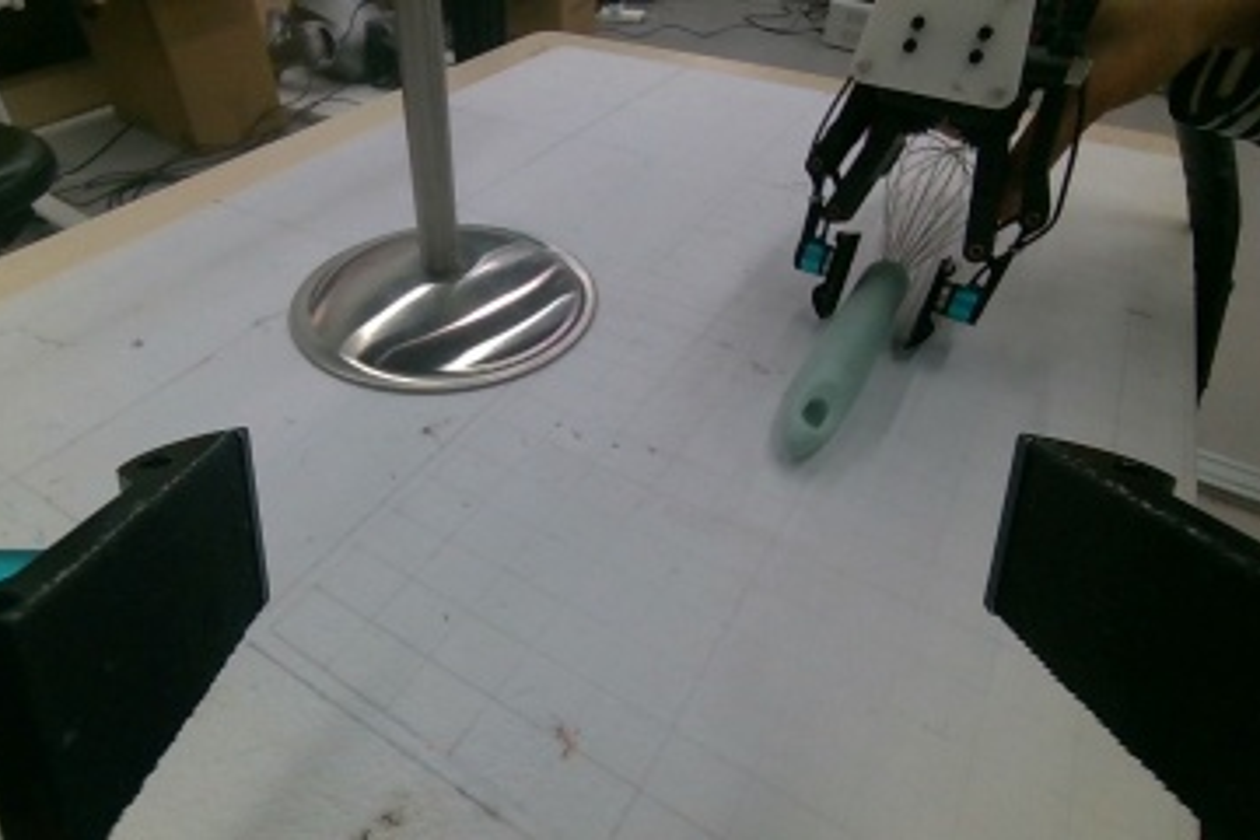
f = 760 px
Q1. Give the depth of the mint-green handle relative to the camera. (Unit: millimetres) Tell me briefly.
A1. The depth is 291mm.

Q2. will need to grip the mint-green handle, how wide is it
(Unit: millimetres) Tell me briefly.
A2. I'd say 22mm.

